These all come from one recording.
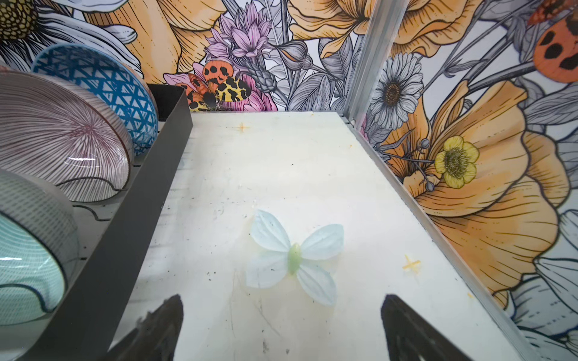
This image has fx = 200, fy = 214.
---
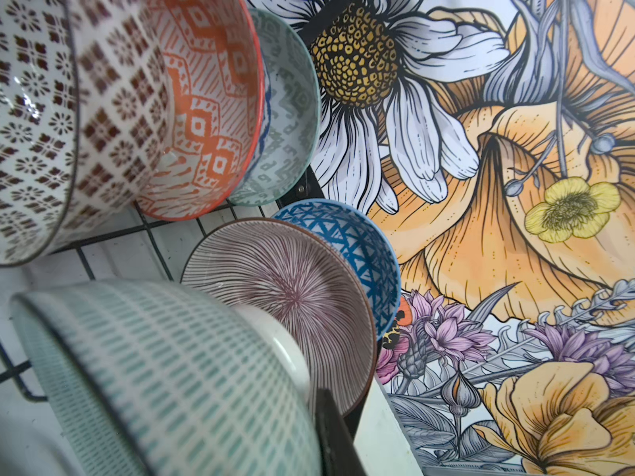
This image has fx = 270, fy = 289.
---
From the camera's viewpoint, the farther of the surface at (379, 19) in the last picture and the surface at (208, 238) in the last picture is the surface at (379, 19) in the last picture.
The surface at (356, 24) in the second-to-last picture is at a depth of 368 millimetres.
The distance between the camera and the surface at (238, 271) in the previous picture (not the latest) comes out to 190 millimetres.
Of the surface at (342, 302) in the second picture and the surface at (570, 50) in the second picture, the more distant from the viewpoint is the surface at (570, 50) in the second picture.
